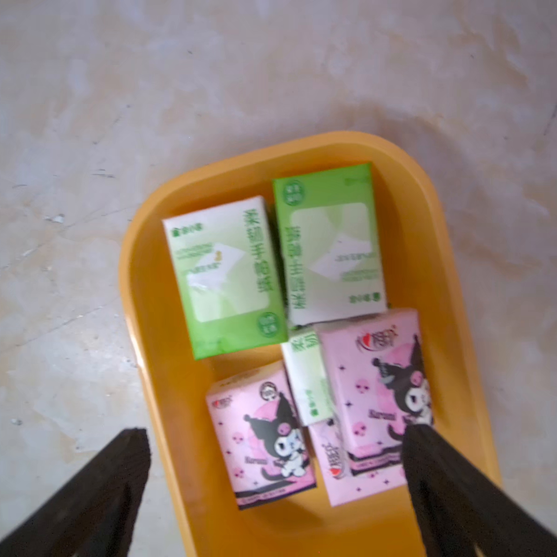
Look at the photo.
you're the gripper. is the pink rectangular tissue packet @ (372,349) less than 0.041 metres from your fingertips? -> No.
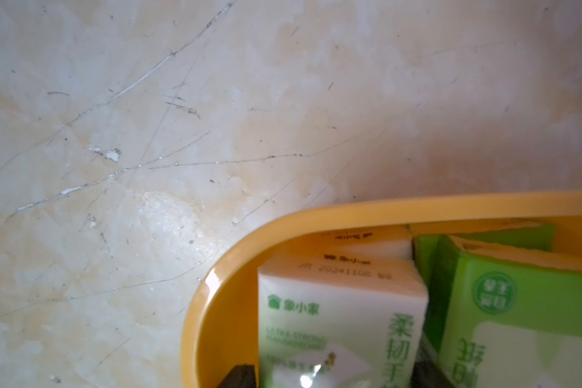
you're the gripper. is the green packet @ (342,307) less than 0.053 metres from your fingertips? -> Yes.
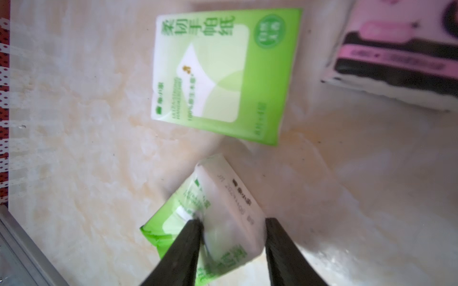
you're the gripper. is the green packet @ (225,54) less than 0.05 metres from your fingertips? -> No.
